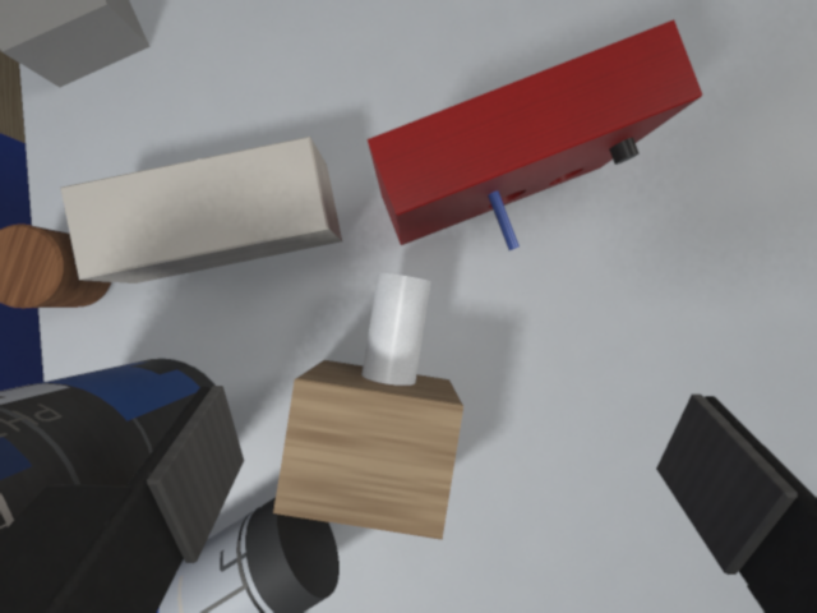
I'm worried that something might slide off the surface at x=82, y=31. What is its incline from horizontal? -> About 90°
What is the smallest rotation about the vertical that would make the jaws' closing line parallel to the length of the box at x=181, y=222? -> About 12°
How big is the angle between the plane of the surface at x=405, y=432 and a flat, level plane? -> About 0°
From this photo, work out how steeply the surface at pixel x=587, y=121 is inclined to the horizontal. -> About 0°
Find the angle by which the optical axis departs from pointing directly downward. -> About 0°
